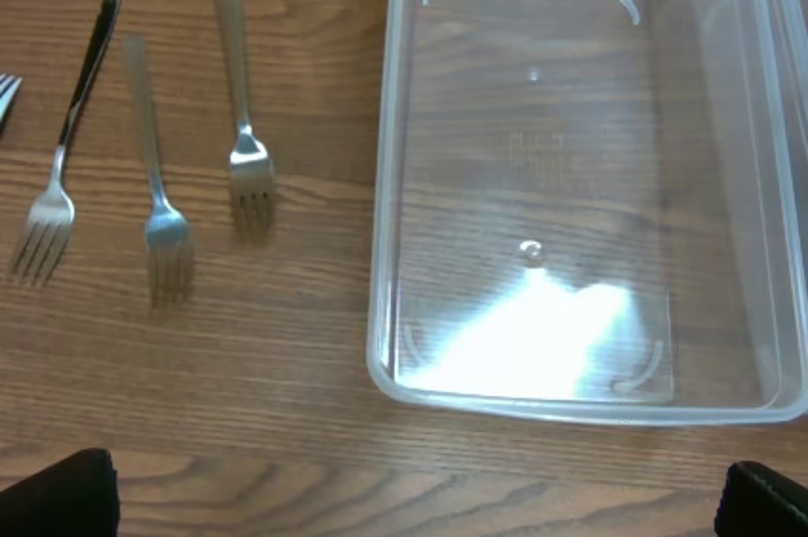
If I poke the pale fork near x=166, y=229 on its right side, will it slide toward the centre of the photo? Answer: no
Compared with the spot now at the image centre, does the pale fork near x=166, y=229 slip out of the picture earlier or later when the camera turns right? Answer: earlier
